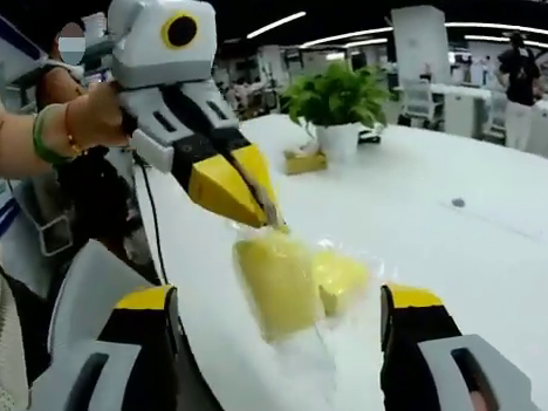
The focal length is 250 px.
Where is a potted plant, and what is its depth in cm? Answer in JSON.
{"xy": [337, 100], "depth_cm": 66.6}
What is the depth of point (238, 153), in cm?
15.0
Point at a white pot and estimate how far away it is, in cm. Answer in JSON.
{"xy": [337, 141], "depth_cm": 76.0}
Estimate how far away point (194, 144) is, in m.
0.139
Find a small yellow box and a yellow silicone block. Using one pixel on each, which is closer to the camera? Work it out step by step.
Small yellow box: at (312, 162), depth: about 75.9 cm
Yellow silicone block: at (274, 261), depth: about 13.2 cm
Compare the depths: 13.2 < 75.9
Closer: yellow silicone block
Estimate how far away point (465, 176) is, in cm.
56.6
